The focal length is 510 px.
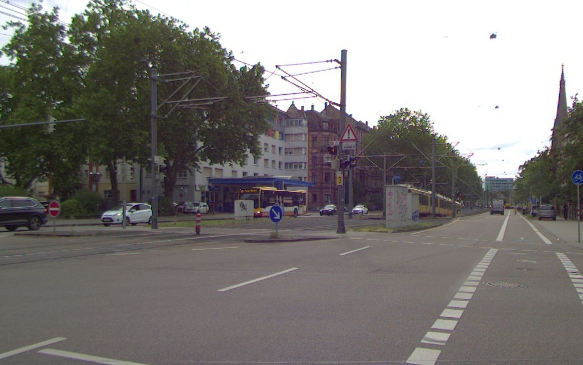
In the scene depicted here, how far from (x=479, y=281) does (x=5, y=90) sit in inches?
2507

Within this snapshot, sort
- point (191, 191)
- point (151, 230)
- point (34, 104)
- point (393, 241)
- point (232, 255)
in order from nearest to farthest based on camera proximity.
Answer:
point (232, 255), point (393, 241), point (151, 230), point (34, 104), point (191, 191)

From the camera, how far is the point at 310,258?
1213cm

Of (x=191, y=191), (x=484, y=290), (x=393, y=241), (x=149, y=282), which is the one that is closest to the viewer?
(x=484, y=290)

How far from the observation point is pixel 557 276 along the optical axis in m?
9.76

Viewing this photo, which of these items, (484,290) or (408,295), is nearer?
(408,295)

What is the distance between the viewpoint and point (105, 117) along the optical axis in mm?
49225

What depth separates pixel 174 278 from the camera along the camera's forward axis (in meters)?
9.00

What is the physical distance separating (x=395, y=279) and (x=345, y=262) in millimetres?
2266

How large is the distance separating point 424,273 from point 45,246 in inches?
418

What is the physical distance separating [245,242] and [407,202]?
559 inches

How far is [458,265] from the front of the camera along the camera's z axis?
11189mm

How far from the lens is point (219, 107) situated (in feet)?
182

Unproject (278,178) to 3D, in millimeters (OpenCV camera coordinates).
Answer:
(-1626, -477, 70278)

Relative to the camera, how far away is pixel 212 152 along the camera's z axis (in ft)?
175

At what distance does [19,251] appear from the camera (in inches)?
518

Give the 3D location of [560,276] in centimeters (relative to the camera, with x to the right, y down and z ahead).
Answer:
(530, 178, 970)

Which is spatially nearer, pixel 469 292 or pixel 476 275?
pixel 469 292

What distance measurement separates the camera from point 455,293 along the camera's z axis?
7900mm

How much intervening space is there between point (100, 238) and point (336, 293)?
12.3 meters

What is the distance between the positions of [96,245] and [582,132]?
4960 cm

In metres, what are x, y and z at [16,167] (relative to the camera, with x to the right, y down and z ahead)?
(-30.35, -1.52, 58.11)

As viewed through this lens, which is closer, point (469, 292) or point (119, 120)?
point (469, 292)
